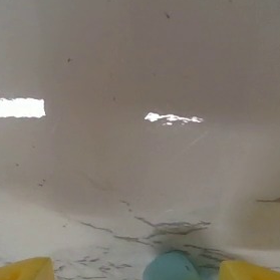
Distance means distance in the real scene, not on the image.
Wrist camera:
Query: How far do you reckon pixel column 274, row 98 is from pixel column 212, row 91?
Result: 1.2 cm.
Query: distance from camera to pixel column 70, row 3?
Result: 7.0 cm.
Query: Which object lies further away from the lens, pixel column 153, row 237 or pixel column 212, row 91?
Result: Pixel column 153, row 237.
